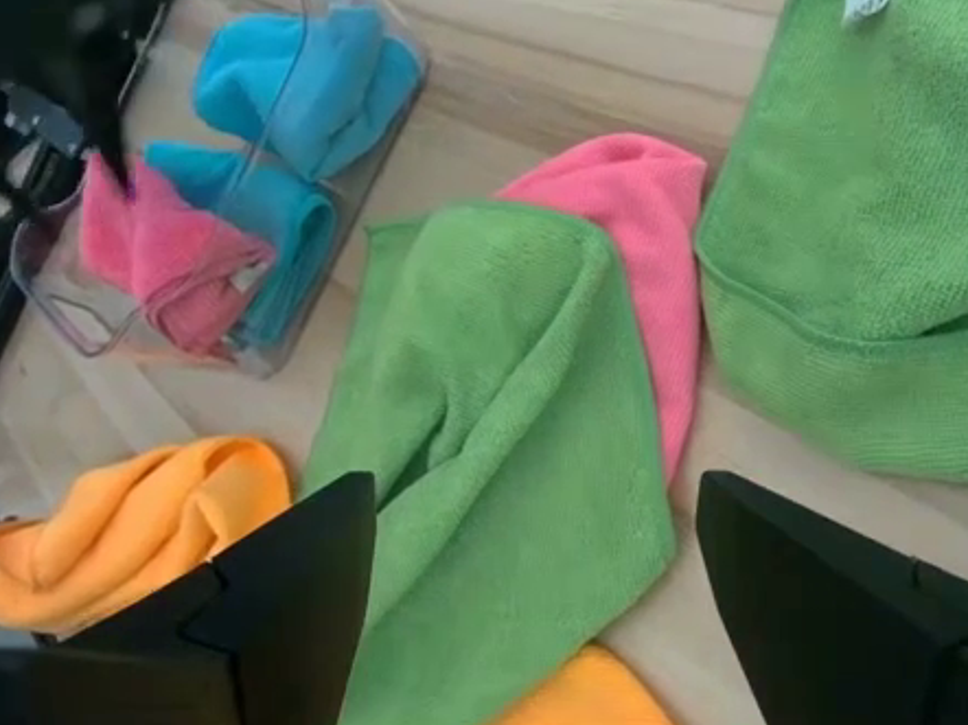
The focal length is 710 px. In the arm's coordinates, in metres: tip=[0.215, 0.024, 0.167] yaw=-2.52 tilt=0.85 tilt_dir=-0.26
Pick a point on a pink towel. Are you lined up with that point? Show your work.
Pink towel: at (163, 248)
Going straight down, the gripper lands at: (801, 538)
Offset right in the image ≈ -0.277 m
Offset up in the image ≈ 0.149 m
Image right, in the arm's axes = (cos(yaw), sin(yaw)) = (cos(-2.52), sin(-2.52)) = (-0.813, -0.582)
Image up, in the arm's axes = (-sin(yaw), cos(yaw)) = (0.582, -0.813)
Move = offset right * image right + offset up * image up = -0.277 * (-0.813, -0.582) + 0.149 * (0.582, -0.813) = (0.312, 0.040) m
New position = tip + move = (0.215, 0.024) + (0.312, 0.040) = (0.527, 0.064) m
Length of the move = sqrt(0.312^2 + 0.040^2) = 0.315 m
Lined up (within 0.02 m)? 0.315 >= 0.02, so no
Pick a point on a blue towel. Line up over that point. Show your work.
Blue towel: at (351, 79)
Going straight down, the gripper lands at: (801, 538)
Offset right in the image ≈ -0.190 m
Offset up in the image ≈ 0.241 m
Image right, in the arm's axes = (cos(yaw), sin(yaw)) = (cos(-2.52), sin(-2.52)) = (-0.813, -0.582)
Image up, in the arm's axes = (-sin(yaw), cos(yaw)) = (0.582, -0.813)
Move = offset right * image right + offset up * image up = -0.190 * (-0.813, -0.582) + 0.241 * (0.582, -0.813) = (0.295, -0.085) m
New position = tip + move = (0.215, 0.024) + (0.295, -0.085) = (0.510, -0.061) m
Length of the move = sqrt(0.295^2 + (-0.085)^2) = 0.307 m
Lined up before moving (within 0.02 m)? 0.307 >= 0.02, so no
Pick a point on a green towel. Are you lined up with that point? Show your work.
Green towel: at (493, 412)
Going straight down, the gripper lands at: (801, 538)
Offset right in the image ≈ -0.113 m
Offset up in the image ≈ 0.054 m
Image right, in the arm's axes = (cos(yaw), sin(yaw)) = (cos(-2.52), sin(-2.52)) = (-0.813, -0.582)
Image up, in the arm's axes = (-sin(yaw), cos(yaw)) = (0.582, -0.813)
Move = offset right * image right + offset up * image up = -0.113 * (-0.813, -0.582) + 0.054 * (0.582, -0.813) = (0.123, 0.022) m
New position = tip + move = (0.215, 0.024) + (0.123, 0.022) = (0.338, 0.046) m
Length of the move = sqrt(0.123^2 + 0.022^2) = 0.125 m
Lined up (within 0.02 m)? 0.125 >= 0.02, so no
